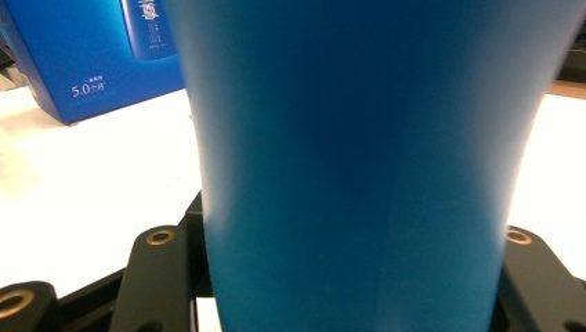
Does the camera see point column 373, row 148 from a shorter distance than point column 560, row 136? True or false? True
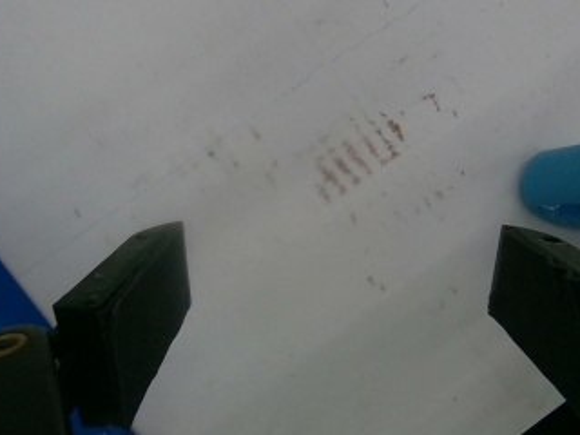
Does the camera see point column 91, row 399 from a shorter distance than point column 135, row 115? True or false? True
